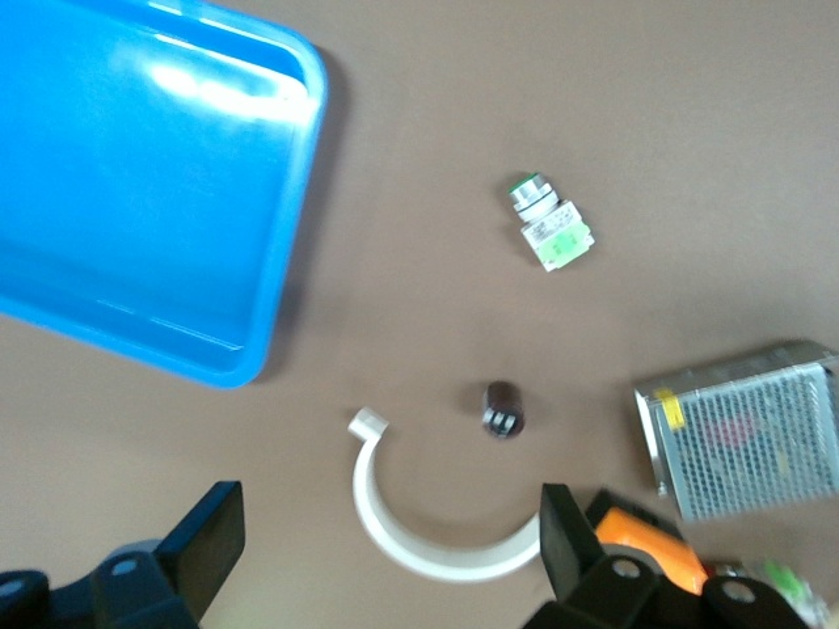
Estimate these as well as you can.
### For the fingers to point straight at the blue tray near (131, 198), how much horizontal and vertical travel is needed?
Left 21.8cm and up 13.7cm

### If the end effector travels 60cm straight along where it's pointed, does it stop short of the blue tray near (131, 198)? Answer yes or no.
No

